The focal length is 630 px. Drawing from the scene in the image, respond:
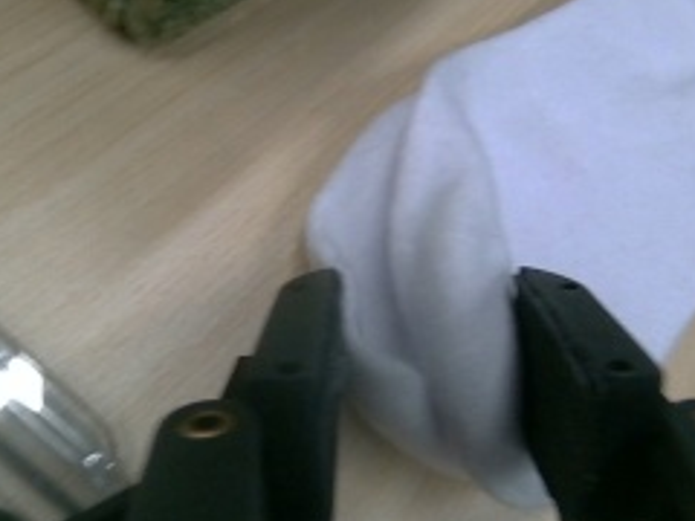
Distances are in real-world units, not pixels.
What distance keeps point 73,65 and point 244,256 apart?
1.85 inches

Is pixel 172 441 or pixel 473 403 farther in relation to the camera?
pixel 473 403

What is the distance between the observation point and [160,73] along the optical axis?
0.405ft

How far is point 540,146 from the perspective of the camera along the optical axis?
0.15 metres

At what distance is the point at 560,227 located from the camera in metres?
0.14

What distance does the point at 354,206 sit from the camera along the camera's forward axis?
106 mm

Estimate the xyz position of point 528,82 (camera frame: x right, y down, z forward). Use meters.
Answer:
(0.045, -0.044, 0.154)

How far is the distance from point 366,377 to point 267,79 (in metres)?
0.07

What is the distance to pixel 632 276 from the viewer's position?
0.460 feet

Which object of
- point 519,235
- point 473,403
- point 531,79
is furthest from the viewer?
point 531,79

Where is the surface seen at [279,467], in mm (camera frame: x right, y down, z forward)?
(-7, 23, 68)

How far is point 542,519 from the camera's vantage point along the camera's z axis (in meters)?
0.12

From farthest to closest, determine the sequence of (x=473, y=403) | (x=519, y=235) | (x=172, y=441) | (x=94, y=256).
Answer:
(x=519, y=235)
(x=94, y=256)
(x=473, y=403)
(x=172, y=441)

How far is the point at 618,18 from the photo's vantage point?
6.97 inches

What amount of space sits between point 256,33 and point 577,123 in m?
0.08

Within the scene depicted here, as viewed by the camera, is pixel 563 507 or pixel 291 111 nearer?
pixel 563 507

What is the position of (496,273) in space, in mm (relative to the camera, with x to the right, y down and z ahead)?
(22, 2, 92)

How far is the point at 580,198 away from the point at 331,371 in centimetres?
9.2

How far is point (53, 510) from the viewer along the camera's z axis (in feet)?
0.28

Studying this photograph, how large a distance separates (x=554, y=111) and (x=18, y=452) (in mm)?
134

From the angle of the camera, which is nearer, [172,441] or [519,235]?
[172,441]

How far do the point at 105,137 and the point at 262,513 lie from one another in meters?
0.08

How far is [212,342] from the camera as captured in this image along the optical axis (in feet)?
0.35
